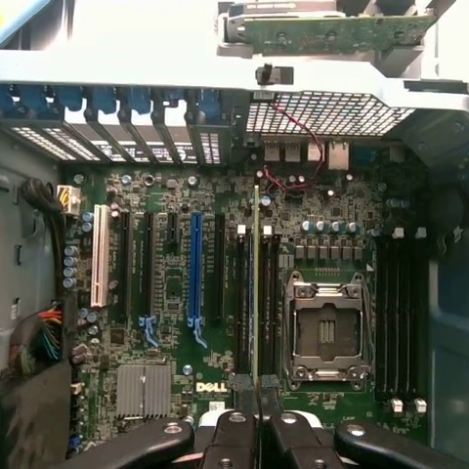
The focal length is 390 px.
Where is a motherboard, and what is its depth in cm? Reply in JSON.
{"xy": [210, 276], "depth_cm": 34.0}
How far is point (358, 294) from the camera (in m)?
0.34
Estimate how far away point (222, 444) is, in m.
0.09
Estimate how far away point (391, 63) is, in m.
0.35
